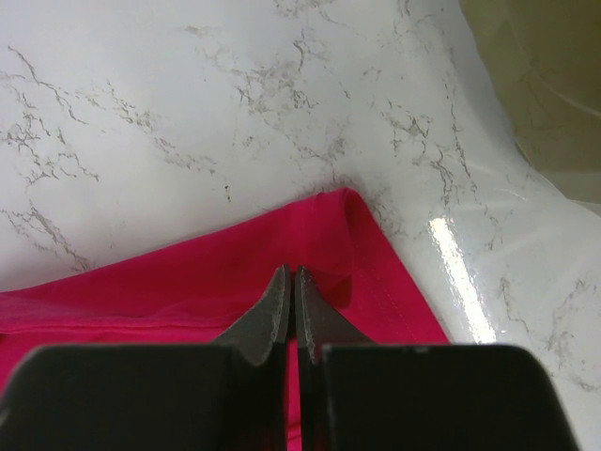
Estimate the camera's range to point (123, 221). 21.8 cm or so.
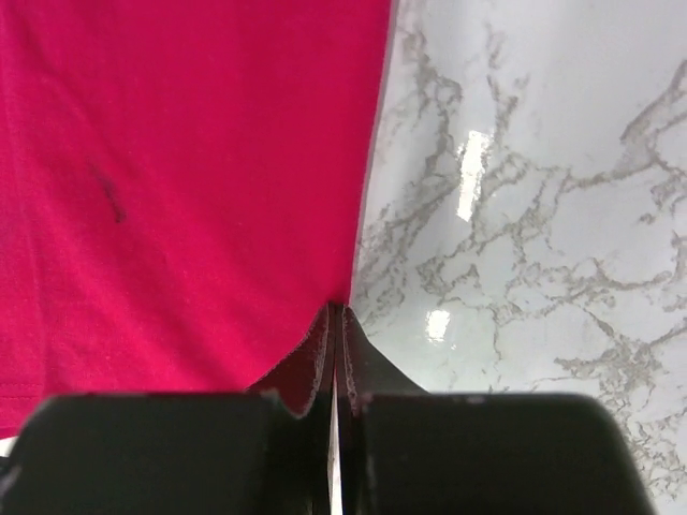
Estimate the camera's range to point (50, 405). 3.5 cm or so.
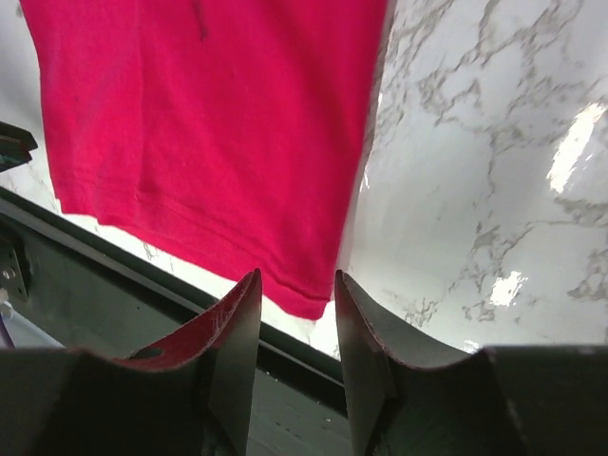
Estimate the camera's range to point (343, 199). 15.8 cm or so.
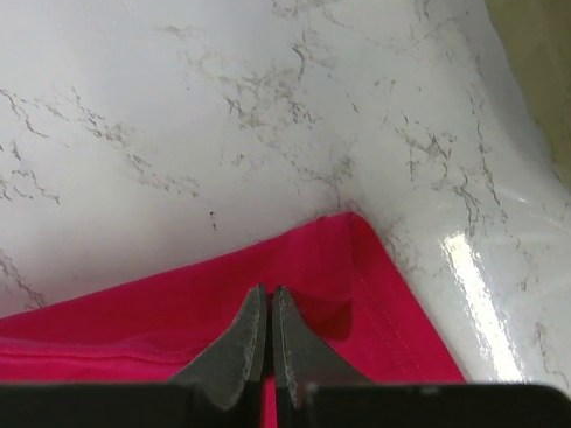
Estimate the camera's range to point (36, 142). 22.9 cm or so.
